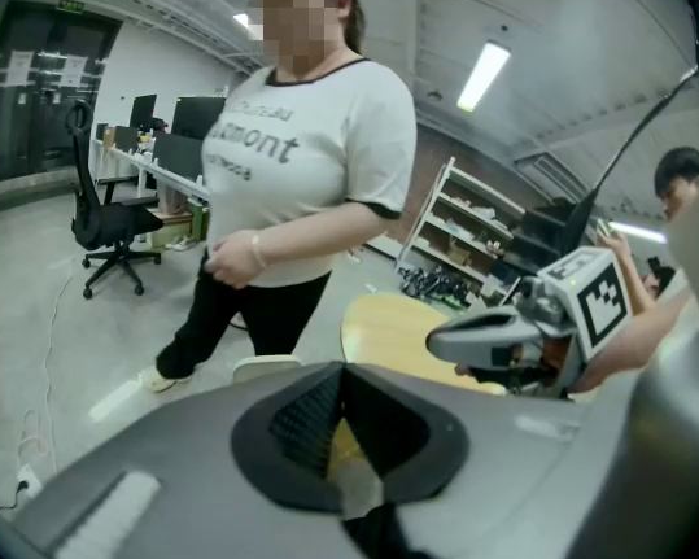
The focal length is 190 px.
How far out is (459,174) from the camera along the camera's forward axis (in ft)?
8.008

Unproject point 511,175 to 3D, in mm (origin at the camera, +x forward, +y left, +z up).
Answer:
(2699, -2968, 1817)

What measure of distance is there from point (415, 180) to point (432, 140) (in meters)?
0.797

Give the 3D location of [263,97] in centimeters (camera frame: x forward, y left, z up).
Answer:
(27.7, 16.8, 36.2)

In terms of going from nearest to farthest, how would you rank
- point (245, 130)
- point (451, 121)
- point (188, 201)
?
point (245, 130)
point (188, 201)
point (451, 121)

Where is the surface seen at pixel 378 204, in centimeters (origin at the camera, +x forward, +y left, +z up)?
(33.5, -5.2, 13.5)

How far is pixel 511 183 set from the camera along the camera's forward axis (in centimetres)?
274.6

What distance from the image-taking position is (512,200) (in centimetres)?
283.8

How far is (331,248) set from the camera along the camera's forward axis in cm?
34.5

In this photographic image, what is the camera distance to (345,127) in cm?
28.6

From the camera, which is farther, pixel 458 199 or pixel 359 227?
pixel 458 199

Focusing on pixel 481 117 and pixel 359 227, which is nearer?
pixel 359 227

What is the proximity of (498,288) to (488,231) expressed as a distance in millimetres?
992

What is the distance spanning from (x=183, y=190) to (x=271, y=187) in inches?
46.73

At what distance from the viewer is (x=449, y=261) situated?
2916 millimetres

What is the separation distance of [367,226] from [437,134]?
148.10 inches

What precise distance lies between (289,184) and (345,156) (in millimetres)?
114

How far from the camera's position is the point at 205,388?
77.8cm

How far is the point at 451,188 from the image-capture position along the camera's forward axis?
297.5 centimetres

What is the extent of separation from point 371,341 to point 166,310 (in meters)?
1.284

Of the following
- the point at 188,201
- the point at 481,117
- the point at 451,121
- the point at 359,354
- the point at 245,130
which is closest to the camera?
the point at 245,130

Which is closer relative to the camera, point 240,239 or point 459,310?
point 240,239

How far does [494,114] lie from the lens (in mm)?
1898
